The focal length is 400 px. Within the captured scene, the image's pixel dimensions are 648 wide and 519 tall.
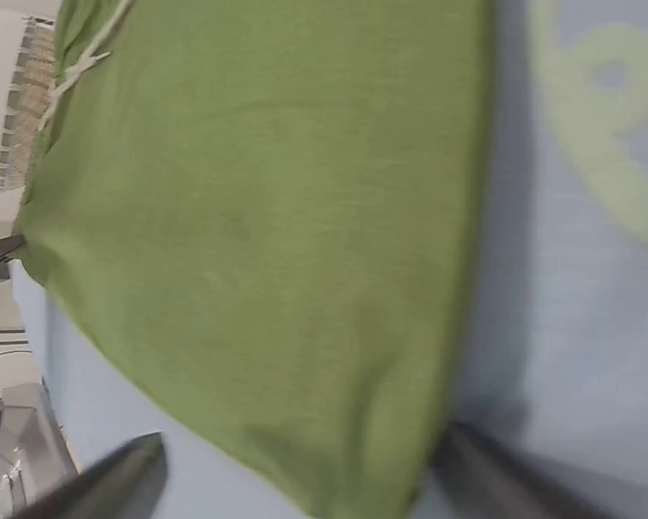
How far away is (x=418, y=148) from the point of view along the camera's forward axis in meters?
0.080

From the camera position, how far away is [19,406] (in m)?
0.388

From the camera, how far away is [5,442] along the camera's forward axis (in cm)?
35.3

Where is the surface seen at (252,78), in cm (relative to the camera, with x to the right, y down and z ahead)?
(-2.4, -6.4, 12.9)

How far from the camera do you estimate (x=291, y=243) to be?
11.2cm

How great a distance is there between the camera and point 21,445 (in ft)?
1.146

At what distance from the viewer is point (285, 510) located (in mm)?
103

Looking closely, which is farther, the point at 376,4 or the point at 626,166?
the point at 376,4

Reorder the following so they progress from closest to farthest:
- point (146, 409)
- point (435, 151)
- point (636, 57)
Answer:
point (636, 57)
point (435, 151)
point (146, 409)

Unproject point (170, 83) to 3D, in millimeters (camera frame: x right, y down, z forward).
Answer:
(-75, -87, 175)

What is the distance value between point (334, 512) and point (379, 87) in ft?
0.329

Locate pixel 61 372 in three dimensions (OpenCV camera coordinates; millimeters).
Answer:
(-250, 112, 326)

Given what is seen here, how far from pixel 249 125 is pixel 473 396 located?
4.23 inches

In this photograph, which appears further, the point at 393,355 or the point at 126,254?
the point at 126,254

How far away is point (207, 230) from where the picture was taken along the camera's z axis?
0.141 metres

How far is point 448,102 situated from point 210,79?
4.51 inches

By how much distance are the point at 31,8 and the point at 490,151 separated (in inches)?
106.64

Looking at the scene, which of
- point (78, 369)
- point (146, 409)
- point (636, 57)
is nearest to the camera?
point (636, 57)

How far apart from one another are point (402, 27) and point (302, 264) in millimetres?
65

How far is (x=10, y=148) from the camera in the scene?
445 mm

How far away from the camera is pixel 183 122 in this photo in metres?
0.164

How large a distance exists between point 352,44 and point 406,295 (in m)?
0.064
